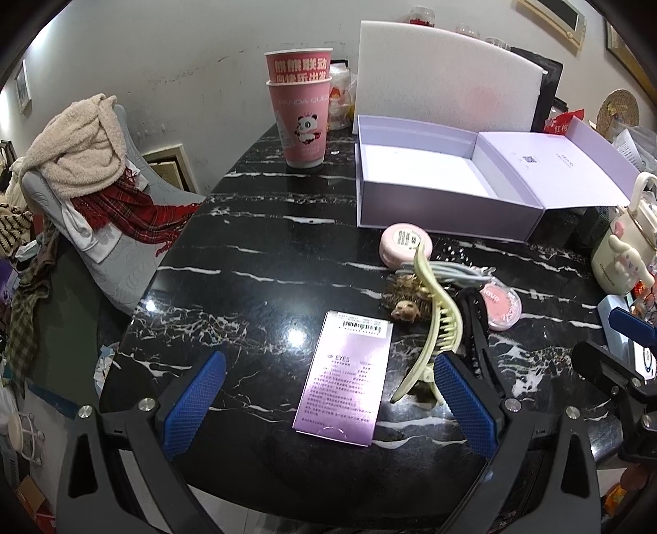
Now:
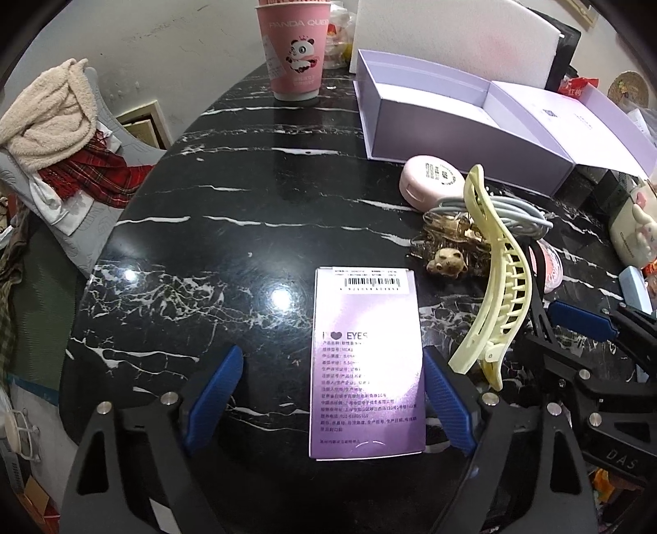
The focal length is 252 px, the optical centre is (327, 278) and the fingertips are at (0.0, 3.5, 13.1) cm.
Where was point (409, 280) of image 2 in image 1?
[388, 324]
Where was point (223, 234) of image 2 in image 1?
[246, 286]
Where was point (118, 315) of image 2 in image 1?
[164, 339]
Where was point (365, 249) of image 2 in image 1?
[347, 301]
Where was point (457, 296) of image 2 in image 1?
[415, 336]
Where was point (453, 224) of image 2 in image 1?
[409, 283]
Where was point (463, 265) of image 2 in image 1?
[416, 313]
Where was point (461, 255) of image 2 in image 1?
[414, 305]
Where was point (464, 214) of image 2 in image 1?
[415, 276]
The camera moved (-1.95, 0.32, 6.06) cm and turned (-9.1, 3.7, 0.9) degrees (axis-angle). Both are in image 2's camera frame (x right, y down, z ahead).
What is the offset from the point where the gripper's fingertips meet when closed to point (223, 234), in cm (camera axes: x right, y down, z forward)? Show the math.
In image 1: (246, 286)
Lens distortion: too large to triangulate
Depth ≈ 15.2 cm
Right of the camera ≈ -6.8 cm
Down from the camera ≈ -2.8 cm
From the fingertips = (right, down, depth) - fingertips = (-6.8, -2.8, 15.2) - (0.0, 3.5, 13.1) = (-6.8, -6.3, 2.1) cm
Would the fingertips close on that exact spot? no
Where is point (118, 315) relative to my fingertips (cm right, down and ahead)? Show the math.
In image 1: (164, 339)
Lens distortion: too large to triangulate
Depth ≈ 12.3 cm
Right of the camera ≈ -13.8 cm
Down from the camera ≈ 2.5 cm
From the fingertips = (right, down, depth) - fingertips = (-13.8, 2.5, 12.3) - (0.0, 3.5, 13.1) = (-13.8, -1.0, -0.8) cm
Would the fingertips close on that exact spot? no
